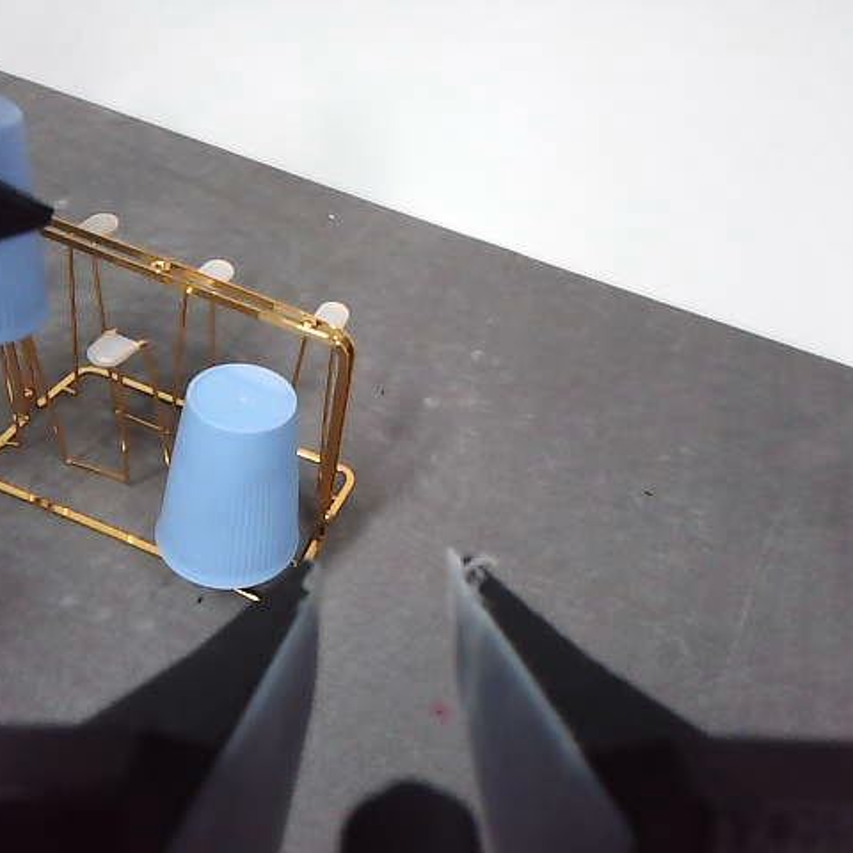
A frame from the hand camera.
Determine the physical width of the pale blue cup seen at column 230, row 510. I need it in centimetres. 6.7 cm
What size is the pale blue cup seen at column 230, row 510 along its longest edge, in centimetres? 12.3 cm
